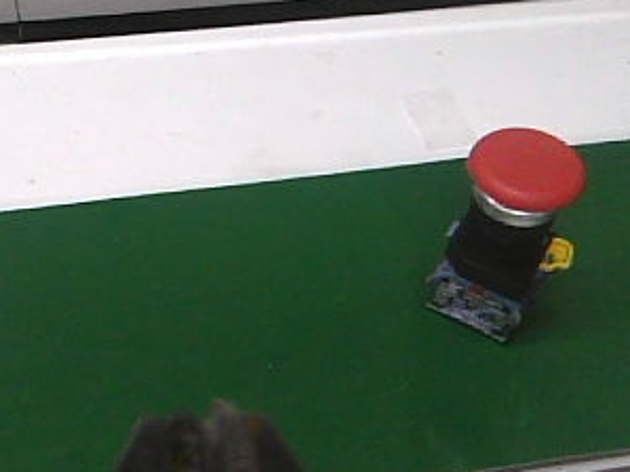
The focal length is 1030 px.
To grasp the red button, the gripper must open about 3.7 centimetres.
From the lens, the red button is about 35.4 centimetres away.
